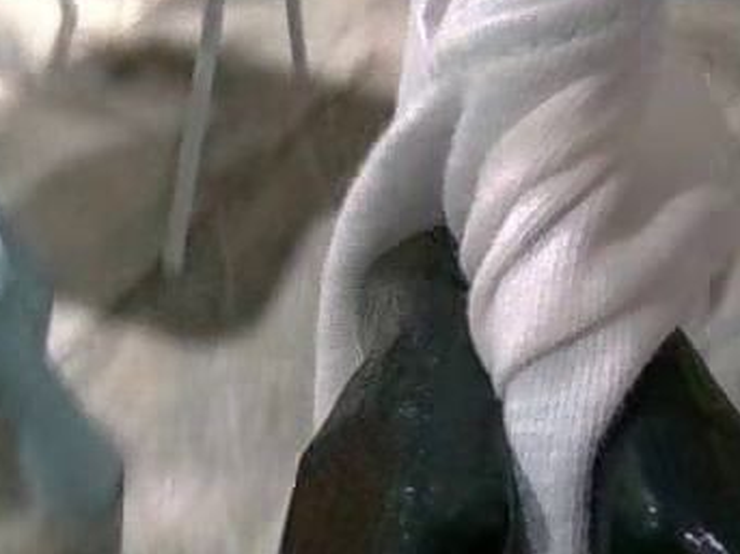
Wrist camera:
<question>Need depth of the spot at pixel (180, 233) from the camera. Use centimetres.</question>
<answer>~105.4 centimetres.</answer>
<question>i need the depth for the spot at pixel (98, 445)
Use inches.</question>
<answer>~34.5 inches.</answer>
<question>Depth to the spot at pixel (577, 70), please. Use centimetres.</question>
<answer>~6.2 centimetres.</answer>
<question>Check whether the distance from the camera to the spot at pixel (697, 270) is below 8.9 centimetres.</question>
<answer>Yes.</answer>
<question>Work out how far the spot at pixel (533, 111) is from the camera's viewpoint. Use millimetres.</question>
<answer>~64 millimetres.</answer>
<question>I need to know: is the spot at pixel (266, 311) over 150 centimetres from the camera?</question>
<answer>No.</answer>
